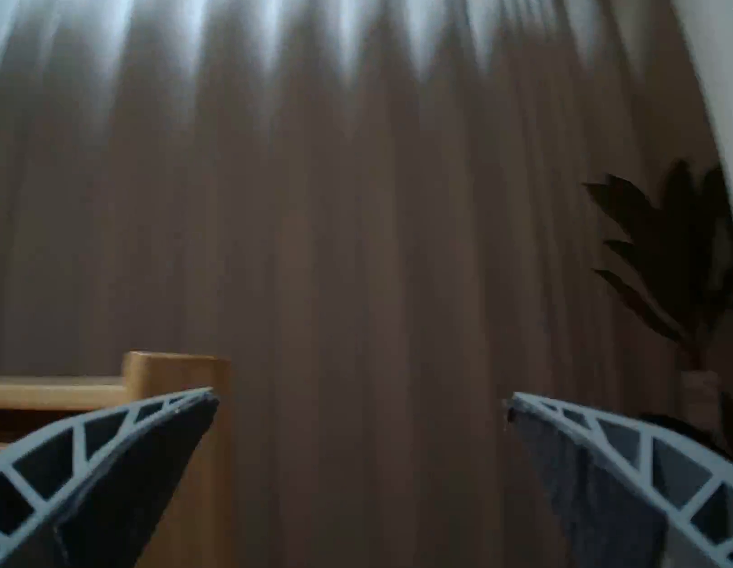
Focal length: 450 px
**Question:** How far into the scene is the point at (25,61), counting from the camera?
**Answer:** approx. 1163 mm

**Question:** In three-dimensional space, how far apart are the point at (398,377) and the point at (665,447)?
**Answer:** approx. 1043 mm

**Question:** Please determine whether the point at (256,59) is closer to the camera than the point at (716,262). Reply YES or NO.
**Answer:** NO

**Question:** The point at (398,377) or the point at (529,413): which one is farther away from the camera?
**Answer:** the point at (398,377)

